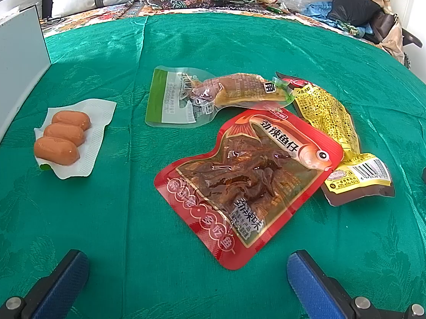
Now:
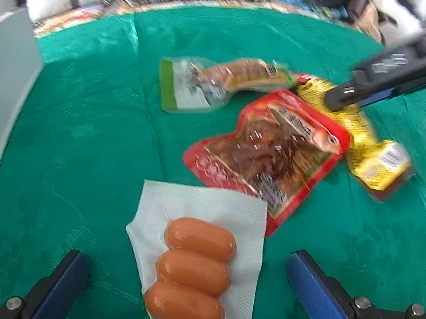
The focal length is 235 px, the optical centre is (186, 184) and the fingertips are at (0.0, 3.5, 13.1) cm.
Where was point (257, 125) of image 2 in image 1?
[235, 143]
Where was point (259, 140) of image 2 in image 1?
[236, 160]
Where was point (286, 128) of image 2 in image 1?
[269, 145]
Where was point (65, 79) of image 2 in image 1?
[65, 82]
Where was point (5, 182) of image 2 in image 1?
out of view
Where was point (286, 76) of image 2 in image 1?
[286, 93]
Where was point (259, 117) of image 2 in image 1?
[239, 133]
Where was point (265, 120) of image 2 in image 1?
[245, 136]
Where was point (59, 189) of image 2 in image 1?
[33, 195]
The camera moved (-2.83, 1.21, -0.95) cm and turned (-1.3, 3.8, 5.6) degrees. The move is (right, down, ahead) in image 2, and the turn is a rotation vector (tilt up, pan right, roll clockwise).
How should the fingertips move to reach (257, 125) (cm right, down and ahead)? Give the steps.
Match in image 1: (235, 143)
Lens distortion: small
Without the rotation = (235, 143) rotated by (1.3, -3.8, -5.6) degrees = (215, 134)
Disparity in x = 215 − 257 = -42 px
Pixels from centre = 215 − 186 = 29 px
Depth = (focal length × move right − pixels from centre × move ahead) ÷ disparity = (235 × (-2.83) − 29 × (-0.95)) ÷ (-42) = (-665.05 − (-27.55)) ÷ (-42) = -637.5 ÷ (-42) = 15.2 cm
Right of the camera ≈ 4.9 cm
Down from the camera ≈ -4.0 cm
From the fingertips = (right, down, depth) − fingertips = (4.9, -4.0, 15.2) − (0.0, 3.5, 13.1) = (4.9, -7.5, 2.1) cm
Would the fingertips close on that exact spot? no
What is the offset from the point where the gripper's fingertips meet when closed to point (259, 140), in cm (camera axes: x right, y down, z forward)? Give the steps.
Match in image 1: (236, 160)
Lens distortion: small
Without the rotation = (236, 160) rotated by (1.3, -3.8, -5.6) degrees = (217, 151)
Disparity in x = 217 − 259 = -42 px
Pixels from centre = 217 − 186 = 31 px
Depth = (focal length × move right − pixels from centre × move ahead) ÷ disparity = (235 × (-2.83) − 31 × (-0.95)) ÷ (-42) = (-665.05 − (-29.45)) ÷ (-42) = -635.6 ÷ (-42) = 15.1 cm
Right of the camera ≈ 5.0 cm
Down from the camera ≈ -3.0 cm
From the fingertips = (right, down, depth) − fingertips = (5.0, -3.0, 15.1) − (0.0, 3.5, 13.1) = (5.0, -6.5, 2.0) cm
Would the fingertips close on that exact spot? no
